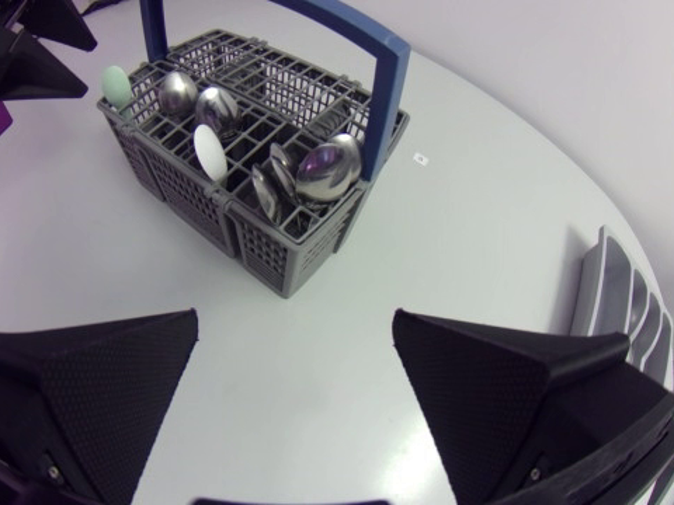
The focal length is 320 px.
does the camera sit more than 0.43m from the spot at (230,73)
Return a boolean. -> False
From where the camera sits, does the spot at (200,387) lie nearer than the spot at (253,192)? Return a boolean. -> False
Tell me the distance between the camera and the basket seen at (256,155). -> Looking through the camera, the basket seen at (256,155) is about 0.189m away.
Ranking the spot at (451,364) and the spot at (254,494) by distance from the camera, which comes out farther? -> Of the spot at (451,364) and the spot at (254,494), the more distant from the viewpoint is the spot at (254,494).
